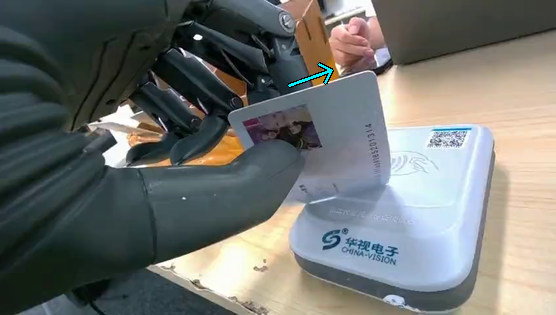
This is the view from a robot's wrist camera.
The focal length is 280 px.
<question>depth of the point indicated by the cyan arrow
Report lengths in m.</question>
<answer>0.269</answer>
